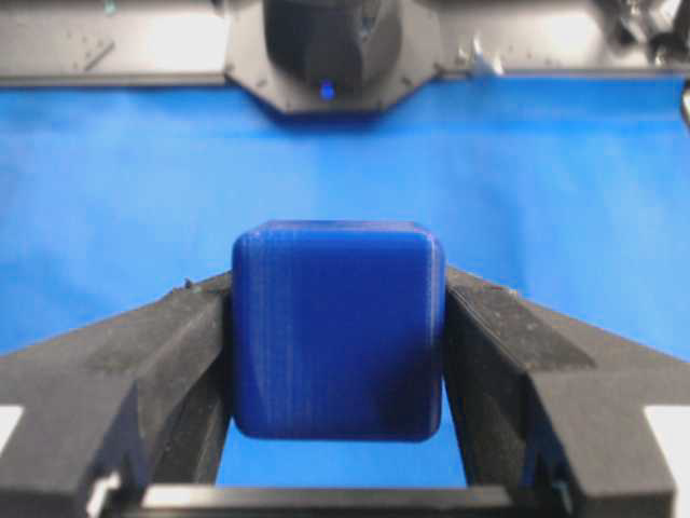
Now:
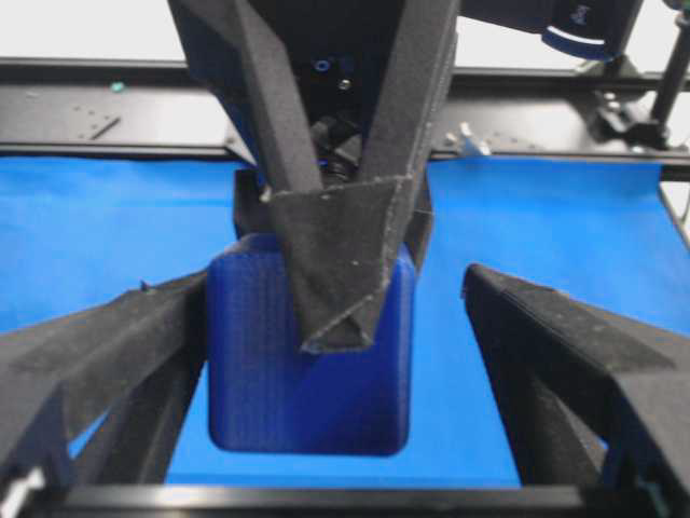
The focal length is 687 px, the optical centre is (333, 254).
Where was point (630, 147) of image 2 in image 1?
[651, 59]
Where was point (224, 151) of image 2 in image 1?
[224, 79]
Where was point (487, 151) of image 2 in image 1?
[500, 69]
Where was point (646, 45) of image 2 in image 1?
out of view
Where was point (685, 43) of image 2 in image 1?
out of view
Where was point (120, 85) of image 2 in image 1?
[112, 7]
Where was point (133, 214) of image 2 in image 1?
[134, 149]
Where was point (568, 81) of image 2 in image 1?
out of view
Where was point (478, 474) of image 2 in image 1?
hidden
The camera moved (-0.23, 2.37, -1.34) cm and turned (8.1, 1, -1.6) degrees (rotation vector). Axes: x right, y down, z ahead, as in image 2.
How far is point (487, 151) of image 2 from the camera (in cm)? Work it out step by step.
Match in image 1: (500, 69)
Lens distortion: small
Without the rotation = (500, 69) rotated by (-8.1, -1, 1.6) degrees = (487, 175)
Parallax in y = 175 − 151 = 24 px
Pixels from centre = 175 − 254 = -79 px
Depth = (focal length × move down − pixels from centre × move ahead) / parallax = (687 × 2.37 − (-79) × (-1.34)) / 24 = (1628.19 − 105.86) / 24 = 1522.33 / 24 = 63.4 cm
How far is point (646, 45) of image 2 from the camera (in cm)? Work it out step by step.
Match in image 1: out of view, so can't triangulate
Depth ≈ 84.0 cm
